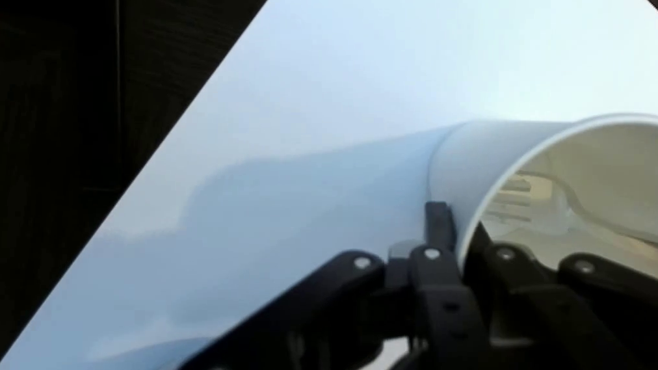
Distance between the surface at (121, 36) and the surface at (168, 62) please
0.098 m
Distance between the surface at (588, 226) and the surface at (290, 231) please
0.149 m
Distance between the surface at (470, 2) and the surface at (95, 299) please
0.258 m
